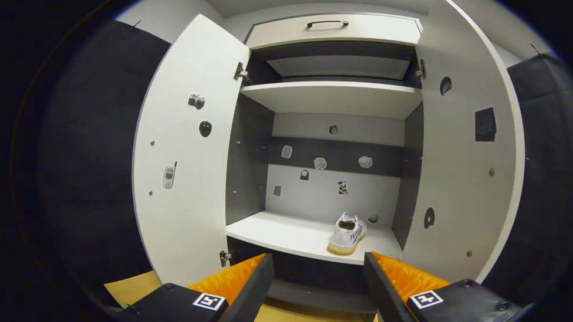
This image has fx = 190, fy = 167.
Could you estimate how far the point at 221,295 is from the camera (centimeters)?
Around 7.4 cm
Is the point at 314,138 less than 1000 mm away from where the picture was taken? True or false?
True
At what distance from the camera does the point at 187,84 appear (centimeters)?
Around 31.7 cm
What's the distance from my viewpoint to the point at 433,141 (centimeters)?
Around 26.1 cm
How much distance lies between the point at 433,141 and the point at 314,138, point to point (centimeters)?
Around 46.2 cm
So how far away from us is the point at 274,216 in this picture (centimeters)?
Around 66.5 cm
